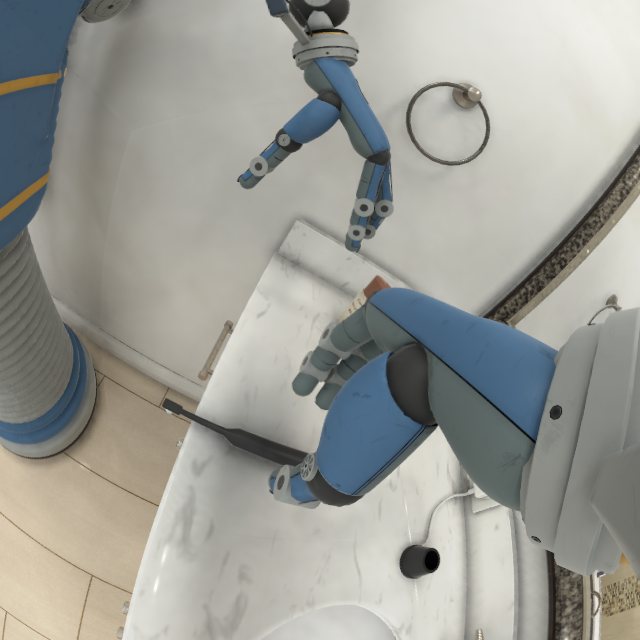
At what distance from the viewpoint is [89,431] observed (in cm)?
79.2

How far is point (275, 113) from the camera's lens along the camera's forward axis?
44.0cm

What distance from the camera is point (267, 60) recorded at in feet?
1.20

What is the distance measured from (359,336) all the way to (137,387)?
1.21 m

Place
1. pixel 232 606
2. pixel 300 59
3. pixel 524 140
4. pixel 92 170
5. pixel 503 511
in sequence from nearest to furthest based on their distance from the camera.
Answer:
pixel 232 606 < pixel 300 59 < pixel 503 511 < pixel 524 140 < pixel 92 170

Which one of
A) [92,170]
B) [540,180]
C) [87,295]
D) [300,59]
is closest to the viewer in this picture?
[300,59]

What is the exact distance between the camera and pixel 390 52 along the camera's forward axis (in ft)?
1.09

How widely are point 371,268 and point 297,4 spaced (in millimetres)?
540

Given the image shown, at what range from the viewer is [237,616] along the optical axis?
168mm

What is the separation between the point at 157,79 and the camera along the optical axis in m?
0.38

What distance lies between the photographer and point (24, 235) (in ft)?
1.19

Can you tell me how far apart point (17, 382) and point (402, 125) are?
112.0 centimetres

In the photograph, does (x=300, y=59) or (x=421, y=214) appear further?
(x=421, y=214)

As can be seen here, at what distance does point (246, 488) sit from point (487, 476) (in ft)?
0.98

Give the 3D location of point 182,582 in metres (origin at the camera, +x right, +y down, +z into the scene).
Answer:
(-0.142, 0.270, 0.171)

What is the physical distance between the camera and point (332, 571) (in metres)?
0.25

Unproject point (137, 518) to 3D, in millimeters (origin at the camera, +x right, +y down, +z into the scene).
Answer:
(-683, 743, 700)

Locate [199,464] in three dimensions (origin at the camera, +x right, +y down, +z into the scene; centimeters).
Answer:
(-14.0, 16.8, 27.5)

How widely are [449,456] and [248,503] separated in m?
0.43

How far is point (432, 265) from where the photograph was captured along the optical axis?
61.9 cm

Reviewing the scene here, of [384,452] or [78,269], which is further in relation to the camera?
[78,269]

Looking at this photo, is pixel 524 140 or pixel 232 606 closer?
pixel 232 606

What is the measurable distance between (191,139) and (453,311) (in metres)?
0.64
